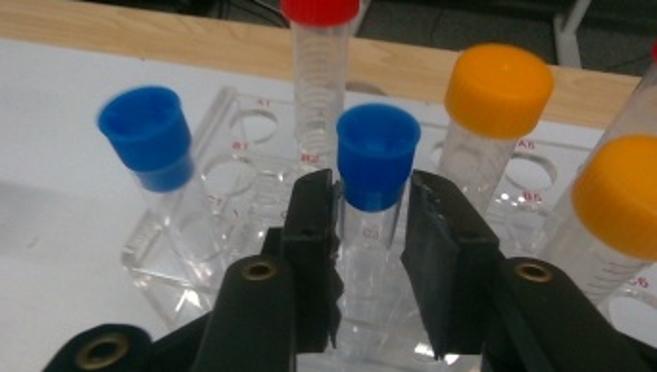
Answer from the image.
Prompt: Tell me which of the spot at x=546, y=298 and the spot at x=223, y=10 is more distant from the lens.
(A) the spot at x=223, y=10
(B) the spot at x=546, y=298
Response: (A)

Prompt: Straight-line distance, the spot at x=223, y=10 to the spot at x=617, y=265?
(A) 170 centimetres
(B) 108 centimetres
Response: (A)

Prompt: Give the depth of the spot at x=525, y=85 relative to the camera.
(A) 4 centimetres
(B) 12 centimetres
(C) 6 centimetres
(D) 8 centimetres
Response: (D)

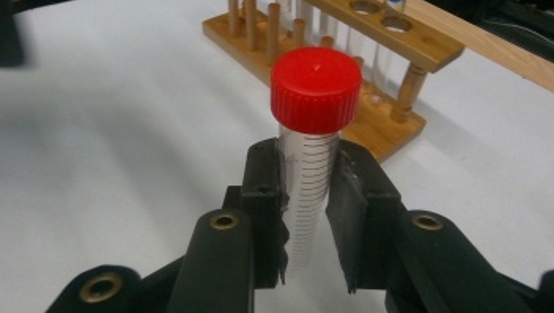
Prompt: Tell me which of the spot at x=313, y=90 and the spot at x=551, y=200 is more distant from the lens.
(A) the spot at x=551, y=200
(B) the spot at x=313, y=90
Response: (A)

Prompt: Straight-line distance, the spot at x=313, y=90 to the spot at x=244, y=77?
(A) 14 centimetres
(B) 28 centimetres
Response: (B)

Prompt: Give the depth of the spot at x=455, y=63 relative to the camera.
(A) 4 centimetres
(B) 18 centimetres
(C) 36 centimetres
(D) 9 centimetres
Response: (C)

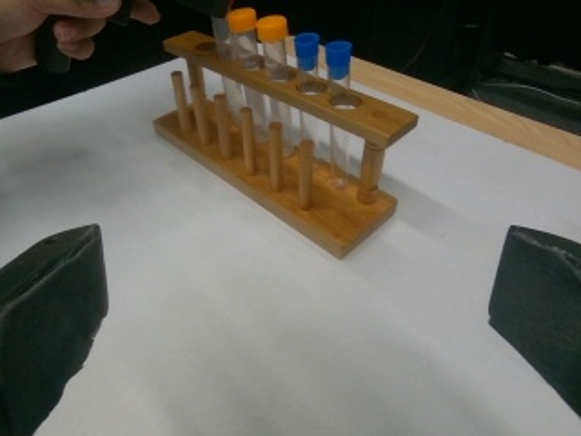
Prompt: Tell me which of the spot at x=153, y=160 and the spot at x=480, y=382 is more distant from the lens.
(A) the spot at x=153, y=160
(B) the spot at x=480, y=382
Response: (A)

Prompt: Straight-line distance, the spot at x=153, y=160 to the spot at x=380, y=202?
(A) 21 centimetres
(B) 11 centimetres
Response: (A)

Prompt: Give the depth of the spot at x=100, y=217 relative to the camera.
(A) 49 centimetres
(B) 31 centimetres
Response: (B)

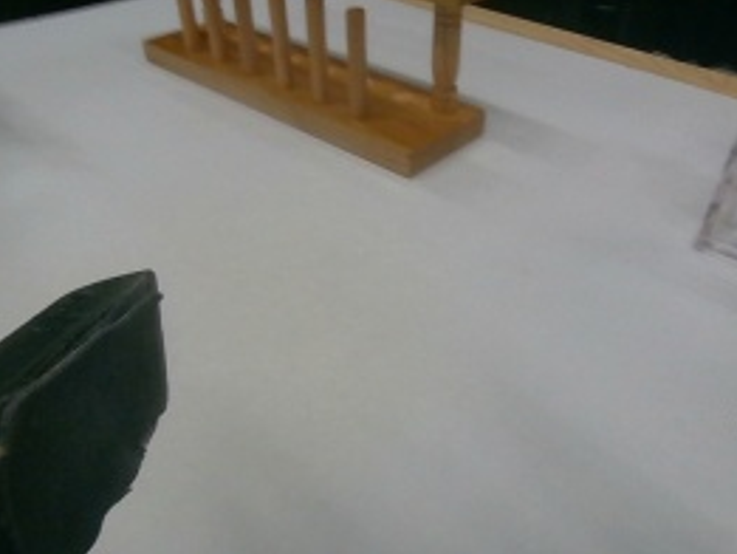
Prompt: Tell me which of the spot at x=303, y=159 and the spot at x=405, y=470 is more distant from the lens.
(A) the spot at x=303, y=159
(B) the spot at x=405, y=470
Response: (A)

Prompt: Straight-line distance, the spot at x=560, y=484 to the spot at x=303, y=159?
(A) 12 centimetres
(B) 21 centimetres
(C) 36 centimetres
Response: (B)

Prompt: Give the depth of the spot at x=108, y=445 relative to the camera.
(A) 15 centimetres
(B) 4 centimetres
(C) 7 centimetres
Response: (C)

